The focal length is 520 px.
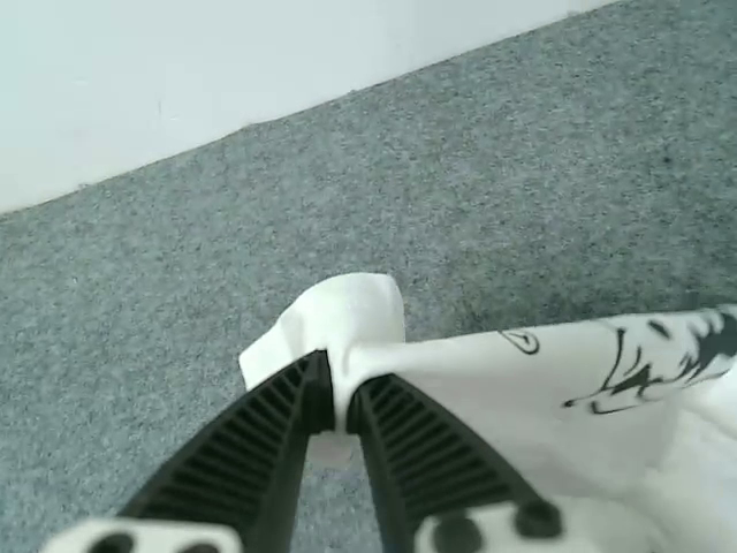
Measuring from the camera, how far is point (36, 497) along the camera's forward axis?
371 millimetres

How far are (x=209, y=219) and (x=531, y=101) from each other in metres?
0.30

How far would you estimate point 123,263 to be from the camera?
465 mm

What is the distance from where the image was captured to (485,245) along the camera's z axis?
1.263ft

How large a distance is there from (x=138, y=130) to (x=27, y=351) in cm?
22.0

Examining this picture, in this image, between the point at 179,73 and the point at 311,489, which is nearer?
the point at 311,489

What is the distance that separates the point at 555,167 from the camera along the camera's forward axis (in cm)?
40.4

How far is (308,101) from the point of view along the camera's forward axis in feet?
1.65

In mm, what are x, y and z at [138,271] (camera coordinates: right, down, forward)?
(-199, -6, 456)

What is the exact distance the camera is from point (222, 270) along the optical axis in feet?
1.42

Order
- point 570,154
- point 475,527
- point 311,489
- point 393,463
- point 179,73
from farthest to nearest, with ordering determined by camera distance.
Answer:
point 179,73
point 570,154
point 311,489
point 393,463
point 475,527

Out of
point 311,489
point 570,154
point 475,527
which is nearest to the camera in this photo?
point 475,527

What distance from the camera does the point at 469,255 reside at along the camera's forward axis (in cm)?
38.4

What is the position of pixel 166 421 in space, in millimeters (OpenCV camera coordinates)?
(-145, 103, 377)

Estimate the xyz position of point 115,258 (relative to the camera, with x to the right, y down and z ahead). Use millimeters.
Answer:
(-226, -18, 470)

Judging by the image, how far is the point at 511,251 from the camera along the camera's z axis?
37.7 centimetres

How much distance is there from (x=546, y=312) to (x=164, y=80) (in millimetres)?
372

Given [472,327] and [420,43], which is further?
[420,43]

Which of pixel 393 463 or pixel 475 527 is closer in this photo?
pixel 475 527

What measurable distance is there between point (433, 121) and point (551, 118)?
0.10 metres

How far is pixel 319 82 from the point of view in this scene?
489 mm

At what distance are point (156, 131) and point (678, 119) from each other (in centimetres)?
45.1

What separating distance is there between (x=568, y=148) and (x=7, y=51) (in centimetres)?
44.6
